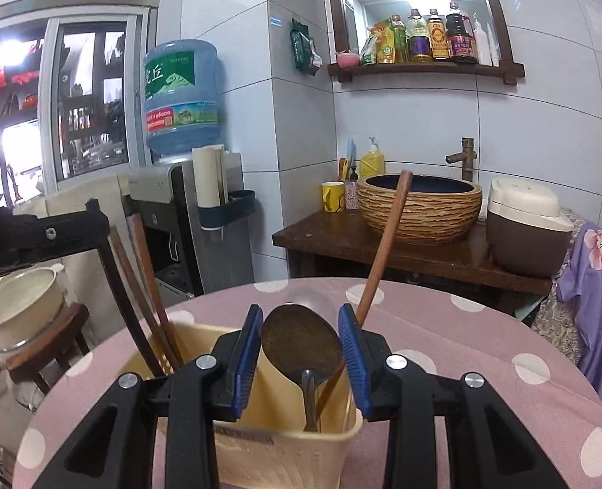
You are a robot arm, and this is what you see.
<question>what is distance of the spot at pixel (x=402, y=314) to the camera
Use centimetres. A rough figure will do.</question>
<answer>41</answer>
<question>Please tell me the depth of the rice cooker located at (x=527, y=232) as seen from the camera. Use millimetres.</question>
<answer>401</answer>
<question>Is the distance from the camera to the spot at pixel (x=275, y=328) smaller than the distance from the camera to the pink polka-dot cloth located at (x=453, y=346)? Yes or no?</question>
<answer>Yes</answer>
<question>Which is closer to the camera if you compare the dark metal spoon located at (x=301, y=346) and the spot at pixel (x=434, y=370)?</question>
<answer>dark metal spoon located at (x=301, y=346)</answer>
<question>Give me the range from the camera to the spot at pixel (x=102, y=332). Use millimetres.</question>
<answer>798</answer>
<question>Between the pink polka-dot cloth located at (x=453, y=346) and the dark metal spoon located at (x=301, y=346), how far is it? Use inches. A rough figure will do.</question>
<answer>12</answer>
